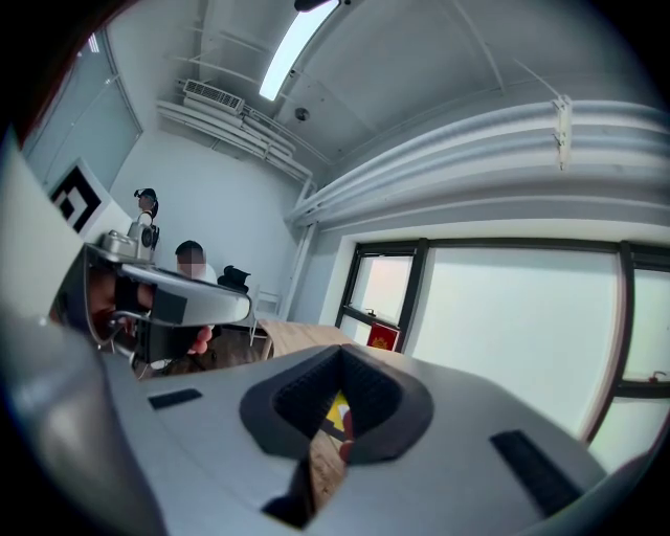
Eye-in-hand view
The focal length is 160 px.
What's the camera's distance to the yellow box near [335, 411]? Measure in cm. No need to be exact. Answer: Roughly 43 cm
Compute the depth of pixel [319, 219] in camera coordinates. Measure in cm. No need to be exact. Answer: Roughly 207 cm
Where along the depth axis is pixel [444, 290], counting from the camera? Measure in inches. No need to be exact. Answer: Roughly 46 in
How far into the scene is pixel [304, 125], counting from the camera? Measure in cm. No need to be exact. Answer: Roughly 192 cm
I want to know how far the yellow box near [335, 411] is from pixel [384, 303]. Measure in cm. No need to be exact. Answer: Roughly 130 cm
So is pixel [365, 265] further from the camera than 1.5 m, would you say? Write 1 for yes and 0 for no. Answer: 1
